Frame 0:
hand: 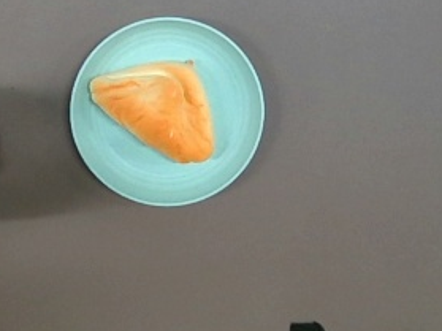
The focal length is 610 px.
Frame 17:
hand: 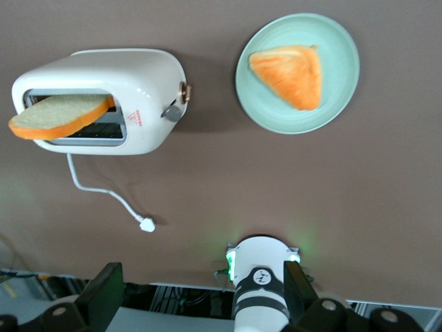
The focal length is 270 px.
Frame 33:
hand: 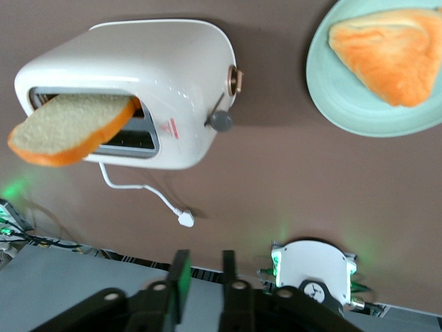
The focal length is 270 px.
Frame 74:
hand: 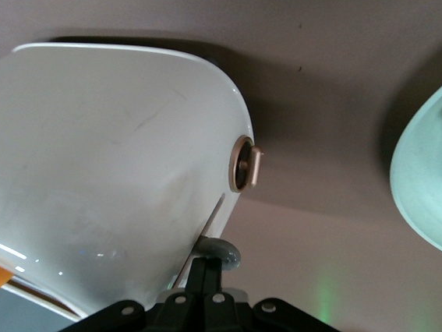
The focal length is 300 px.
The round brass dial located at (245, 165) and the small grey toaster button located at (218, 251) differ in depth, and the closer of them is the small grey toaster button.
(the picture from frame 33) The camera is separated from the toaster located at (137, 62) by 24.9 centimeters.
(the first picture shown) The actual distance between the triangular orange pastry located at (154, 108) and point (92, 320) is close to 27.4 centimeters.
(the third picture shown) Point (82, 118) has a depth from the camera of 25.9 centimeters.
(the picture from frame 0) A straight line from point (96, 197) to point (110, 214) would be 2.6 centimeters long.
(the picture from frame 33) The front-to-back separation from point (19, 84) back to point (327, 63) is 5.6 centimeters.
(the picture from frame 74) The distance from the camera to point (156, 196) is 14.0 centimeters.
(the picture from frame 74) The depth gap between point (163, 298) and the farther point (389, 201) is 10.7 centimeters.
